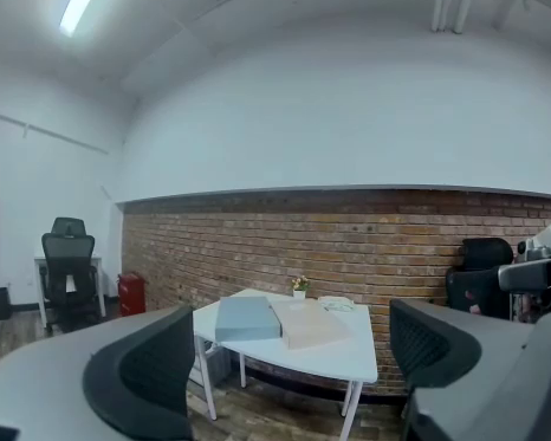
Tell me the distance between the camera and the blue-grey folder at 246,317. Measure in mm. Number only.
Answer:
675
What's farther from the viewpoint: point 313,180 or the tan folder at 310,324?
Answer:
point 313,180
I need to know: is point 430,291 nearer the camera than point 261,92 is?
Answer:
Yes
Does point 296,383 appear deeper in the image than point 413,238?
Answer:
Yes
From the camera, how far is point 419,148? Measure in mm. Number only.
Answer:
740
